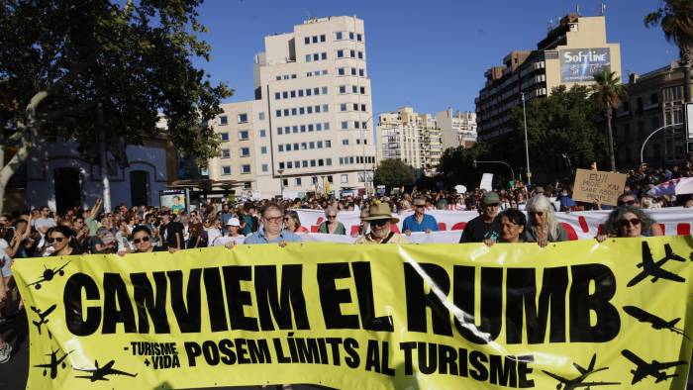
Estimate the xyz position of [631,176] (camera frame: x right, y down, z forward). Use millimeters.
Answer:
(12868, -828, 25922)

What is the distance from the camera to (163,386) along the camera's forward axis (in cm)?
459

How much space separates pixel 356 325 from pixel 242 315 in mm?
949

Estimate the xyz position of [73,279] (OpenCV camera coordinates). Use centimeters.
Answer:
(-236, 73, 496)

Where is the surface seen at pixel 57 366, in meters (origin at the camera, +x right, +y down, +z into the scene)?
(-2.40, 1.43, 4.76)

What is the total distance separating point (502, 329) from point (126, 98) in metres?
19.3

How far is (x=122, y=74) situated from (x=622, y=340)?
1861 centimetres

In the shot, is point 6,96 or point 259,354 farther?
point 6,96

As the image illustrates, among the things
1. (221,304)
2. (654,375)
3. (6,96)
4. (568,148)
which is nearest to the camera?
(654,375)

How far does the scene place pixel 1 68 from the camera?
1809 cm

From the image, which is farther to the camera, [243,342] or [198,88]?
[198,88]

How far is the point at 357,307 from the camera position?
14.4 feet

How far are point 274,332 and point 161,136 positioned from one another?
1306 inches

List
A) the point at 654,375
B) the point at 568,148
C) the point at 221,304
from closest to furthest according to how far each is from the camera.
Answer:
the point at 654,375
the point at 221,304
the point at 568,148

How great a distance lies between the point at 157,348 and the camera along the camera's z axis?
4.69 meters

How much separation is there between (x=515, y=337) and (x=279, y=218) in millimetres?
2342

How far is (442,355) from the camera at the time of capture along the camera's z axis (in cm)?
414

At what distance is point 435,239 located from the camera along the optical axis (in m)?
8.45

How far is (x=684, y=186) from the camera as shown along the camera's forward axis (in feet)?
37.9

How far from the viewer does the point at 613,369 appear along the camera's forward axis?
3.93 m

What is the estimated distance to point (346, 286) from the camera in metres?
4.43

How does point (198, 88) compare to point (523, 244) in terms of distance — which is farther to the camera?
point (198, 88)

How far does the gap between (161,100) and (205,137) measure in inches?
95.9
